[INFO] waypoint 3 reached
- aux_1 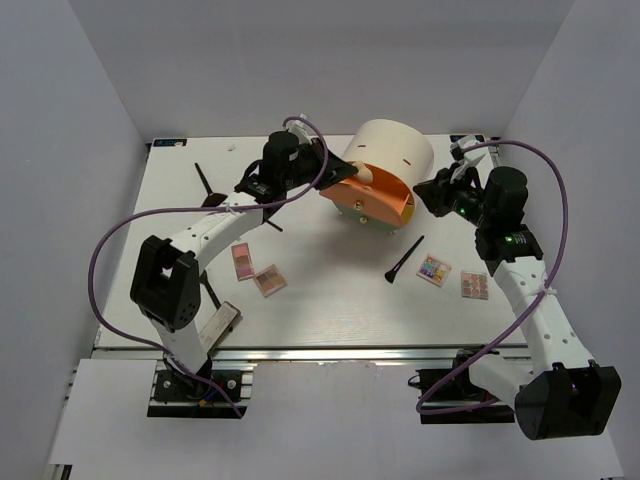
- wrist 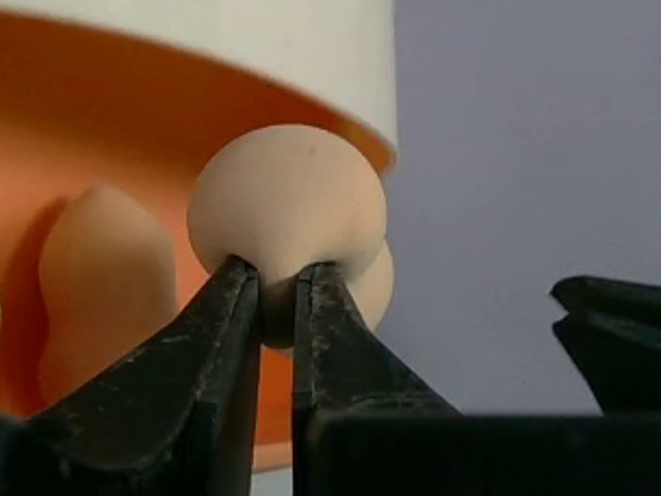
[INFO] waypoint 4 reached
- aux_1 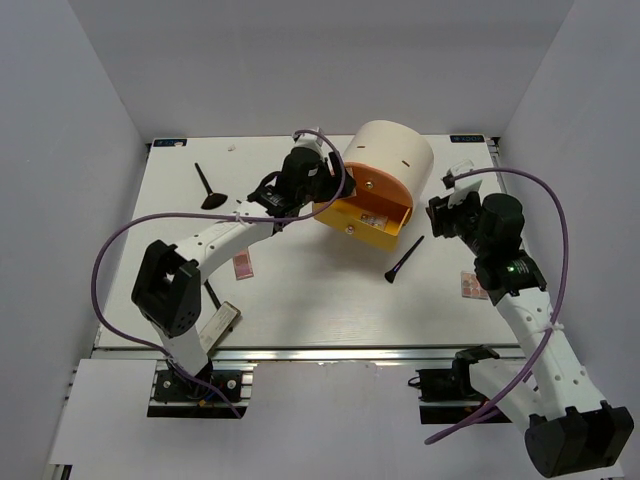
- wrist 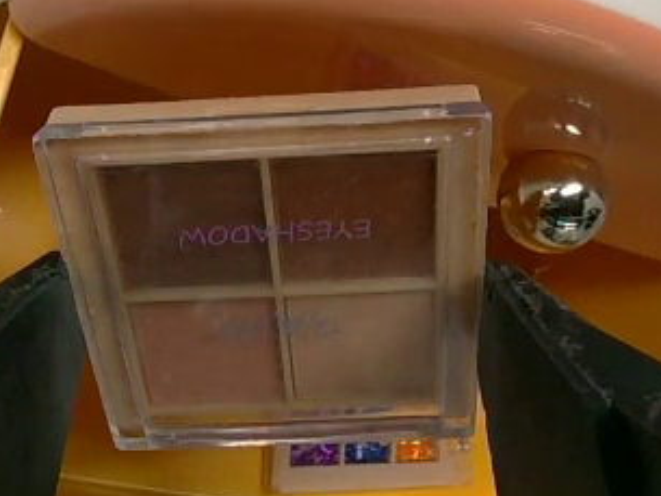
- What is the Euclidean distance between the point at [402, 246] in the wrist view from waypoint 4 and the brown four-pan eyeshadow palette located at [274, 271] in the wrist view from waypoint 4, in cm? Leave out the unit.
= 2.1
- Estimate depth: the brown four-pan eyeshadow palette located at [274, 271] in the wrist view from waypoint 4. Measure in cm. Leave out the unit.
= 13.7
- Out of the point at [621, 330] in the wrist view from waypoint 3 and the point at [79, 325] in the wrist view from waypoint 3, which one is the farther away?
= point at [621, 330] in the wrist view from waypoint 3
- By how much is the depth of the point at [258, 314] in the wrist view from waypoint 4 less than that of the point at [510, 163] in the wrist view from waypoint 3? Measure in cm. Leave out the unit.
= 53.9
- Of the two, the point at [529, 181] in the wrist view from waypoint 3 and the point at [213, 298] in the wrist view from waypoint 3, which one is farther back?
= point at [529, 181] in the wrist view from waypoint 3
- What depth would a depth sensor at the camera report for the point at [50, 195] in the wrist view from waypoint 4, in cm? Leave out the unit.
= 12.6
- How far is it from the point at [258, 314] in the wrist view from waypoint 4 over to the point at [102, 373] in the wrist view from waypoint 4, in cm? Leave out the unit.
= 2.9
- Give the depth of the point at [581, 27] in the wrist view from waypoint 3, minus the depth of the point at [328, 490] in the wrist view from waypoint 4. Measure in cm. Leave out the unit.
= 37.7
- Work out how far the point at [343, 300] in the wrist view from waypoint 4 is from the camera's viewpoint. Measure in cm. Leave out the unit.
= 14.0
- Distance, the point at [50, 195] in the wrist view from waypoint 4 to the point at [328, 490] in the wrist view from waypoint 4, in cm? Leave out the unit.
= 14.4
